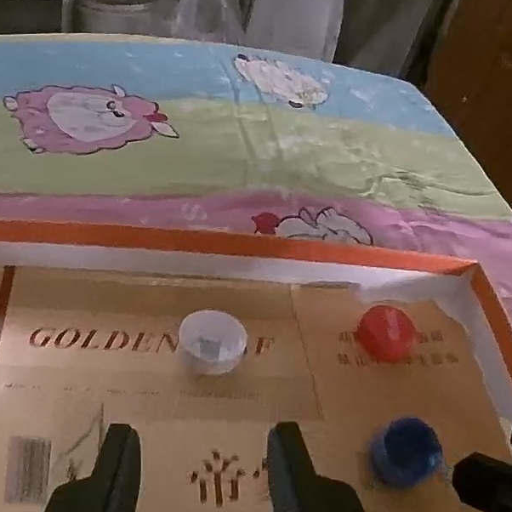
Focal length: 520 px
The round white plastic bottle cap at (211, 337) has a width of 31 mm.
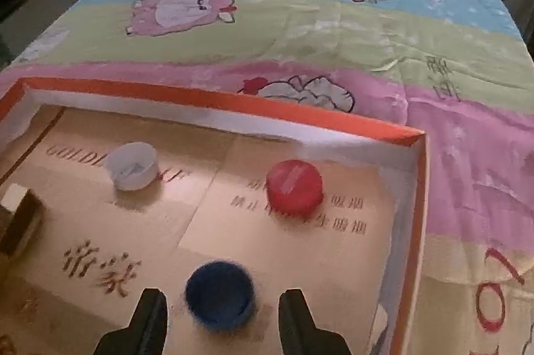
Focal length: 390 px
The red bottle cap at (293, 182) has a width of 29 mm.
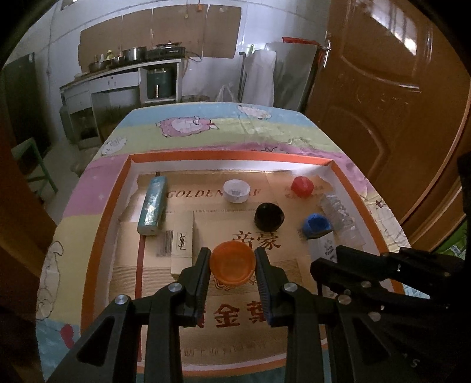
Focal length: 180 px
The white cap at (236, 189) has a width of 30 mm.
